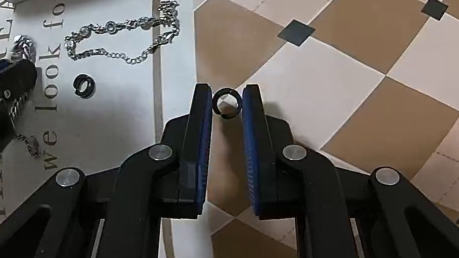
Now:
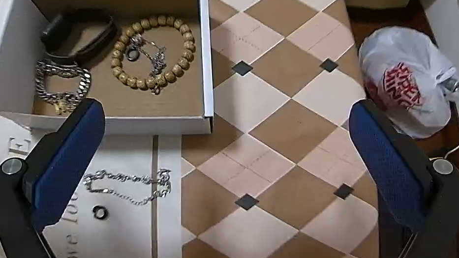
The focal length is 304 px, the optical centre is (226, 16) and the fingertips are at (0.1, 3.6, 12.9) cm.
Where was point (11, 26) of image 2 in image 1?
out of view
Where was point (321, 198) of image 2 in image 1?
[406, 19]
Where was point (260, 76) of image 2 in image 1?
out of view
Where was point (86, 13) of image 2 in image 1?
out of view
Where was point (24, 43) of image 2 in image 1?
out of view
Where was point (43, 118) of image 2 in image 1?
out of view
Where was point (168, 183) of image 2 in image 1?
[174, 20]
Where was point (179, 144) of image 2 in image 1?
out of view
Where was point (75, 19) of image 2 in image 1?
out of view
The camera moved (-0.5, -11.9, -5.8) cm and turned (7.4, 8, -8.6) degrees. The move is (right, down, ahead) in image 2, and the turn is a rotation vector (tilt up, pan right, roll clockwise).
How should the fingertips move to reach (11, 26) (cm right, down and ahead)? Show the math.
In image 1: out of view, so can't triangulate
Estimated depth ~ 21.6 cm
Right of the camera ~ -18.8 cm
Down from the camera ~ 0.9 cm
Offset = (right, down, depth) - fingertips = (-18.8, 0.9, 21.6) - (0.1, 3.6, 12.9) = (-18.9, -2.7, 8.7) cm
Between the fingers? no
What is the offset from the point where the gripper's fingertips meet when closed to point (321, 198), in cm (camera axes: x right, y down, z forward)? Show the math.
In image 1: (406, 19)
Lens distortion: too large to triangulate
Estimated depth ~ 21.3 cm
Right of the camera ~ 8.0 cm
Down from the camera ~ 15.3 cm
Offset = (right, down, depth) - fingertips = (8.0, 15.3, 21.3) - (0.1, 3.6, 12.9) = (7.9, 11.7, 8.4) cm
Between the fingers? no
